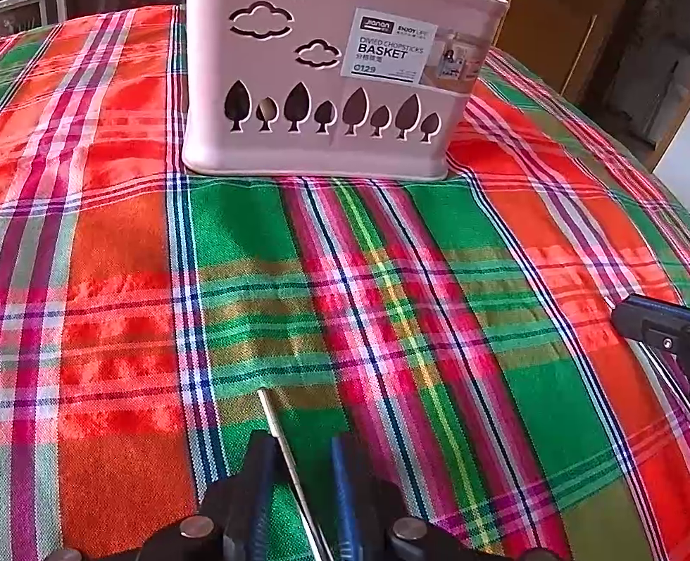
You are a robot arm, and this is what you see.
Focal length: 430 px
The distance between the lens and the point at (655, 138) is 3.033 metres.
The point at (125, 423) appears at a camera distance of 0.115 metres.
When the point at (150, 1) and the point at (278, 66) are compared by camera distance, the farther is the point at (150, 1).
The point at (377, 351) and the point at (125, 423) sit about 0.089 metres from each other.
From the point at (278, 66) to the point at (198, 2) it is 0.047 metres.
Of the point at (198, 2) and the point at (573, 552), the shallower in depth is the point at (573, 552).
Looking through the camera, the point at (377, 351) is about 0.154 metres away.
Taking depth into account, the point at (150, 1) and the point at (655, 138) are 3.954 metres apart.
